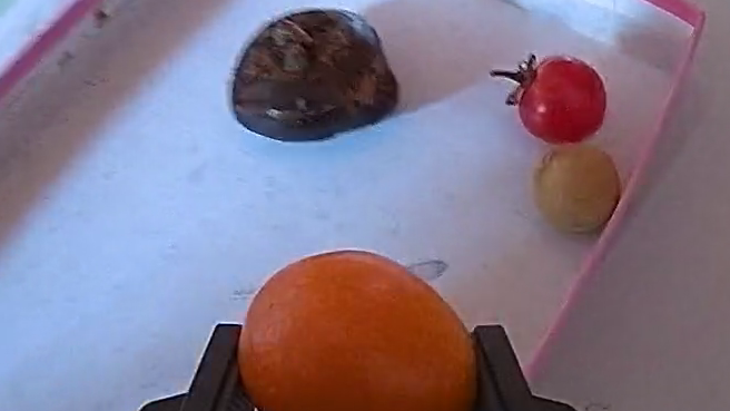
To slide the dark brown fruit seen at (314, 77) away from the red tomato seen at (562, 99), which way do I push it, left or right, from the camera's view? -> Left.
Suppose a tracker confused the two and placed the dark brown fruit seen at (314, 77) at the small tan fruit seen at (579, 188)'s location. In the image, is its error toward the left or right? -> Right.
If this photo were rotated 180 degrees, which would then sit nearer the top edge, the small tan fruit seen at (579, 188) or the red tomato seen at (562, 99)? -> The small tan fruit.
Does the red tomato seen at (562, 99) fall inside the left half of the frame? -> No.
If the pink-rimmed white tray seen at (483, 209) were pushed sideways toward the image's middle, would it go left or right? -> Left.
